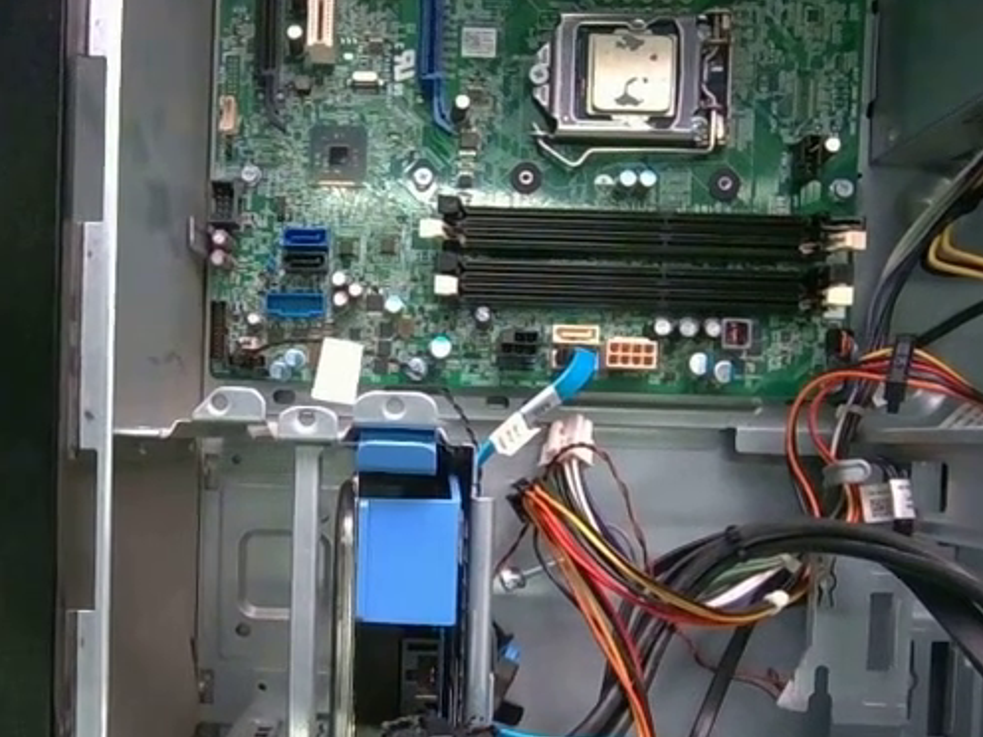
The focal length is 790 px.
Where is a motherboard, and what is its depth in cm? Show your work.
Position in the image: (480, 179)
Opposite edges: (212, 175), (856, 188)
Span in pixels = sqrt((856 - 212)^2 + (188 - 175)^2) = 644 px
Actual span: about 25.0 cm
Distance from the camera = focal length * actual span / span in pixels = 790 * 25.0 / 644 = 30.7 cm
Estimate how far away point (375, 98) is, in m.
0.306
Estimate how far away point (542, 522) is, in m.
0.266
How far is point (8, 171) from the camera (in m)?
0.149
